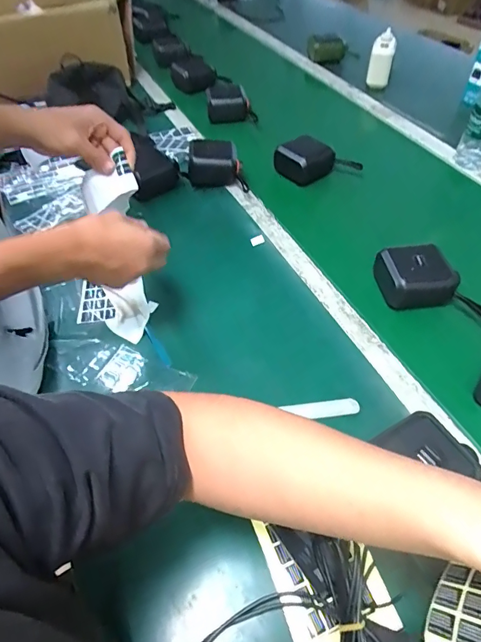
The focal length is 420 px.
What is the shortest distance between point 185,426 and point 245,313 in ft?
1.167

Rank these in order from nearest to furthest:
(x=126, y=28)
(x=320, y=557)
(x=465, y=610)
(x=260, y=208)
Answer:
(x=465, y=610)
(x=320, y=557)
(x=260, y=208)
(x=126, y=28)

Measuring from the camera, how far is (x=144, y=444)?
275 mm

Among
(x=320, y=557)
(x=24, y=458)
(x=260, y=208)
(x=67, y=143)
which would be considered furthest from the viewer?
(x=260, y=208)

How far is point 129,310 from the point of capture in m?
0.602

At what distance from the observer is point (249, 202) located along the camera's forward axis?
0.765 metres

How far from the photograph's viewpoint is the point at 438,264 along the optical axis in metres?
0.585

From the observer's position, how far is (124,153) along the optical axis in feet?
1.761

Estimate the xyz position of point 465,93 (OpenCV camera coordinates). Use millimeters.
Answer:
(514, -520, 958)

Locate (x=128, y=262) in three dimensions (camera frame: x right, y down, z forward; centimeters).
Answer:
(-12.6, -6.5, 47.1)

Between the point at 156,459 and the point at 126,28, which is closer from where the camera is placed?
the point at 156,459

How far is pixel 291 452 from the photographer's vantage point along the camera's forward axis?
0.948 feet

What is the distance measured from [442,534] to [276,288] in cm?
47.2

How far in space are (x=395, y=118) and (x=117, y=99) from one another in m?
0.668

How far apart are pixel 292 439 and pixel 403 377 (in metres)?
0.290

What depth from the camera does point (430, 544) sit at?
0.231 m

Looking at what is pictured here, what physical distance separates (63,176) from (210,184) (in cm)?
30.6

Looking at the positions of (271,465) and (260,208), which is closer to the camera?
(271,465)

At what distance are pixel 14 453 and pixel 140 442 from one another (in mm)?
79

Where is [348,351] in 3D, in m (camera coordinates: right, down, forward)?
(0.147, 0.042, 0.571)

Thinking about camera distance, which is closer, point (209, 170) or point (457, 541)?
point (457, 541)

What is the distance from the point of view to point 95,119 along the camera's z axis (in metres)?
0.529

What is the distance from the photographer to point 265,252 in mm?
690
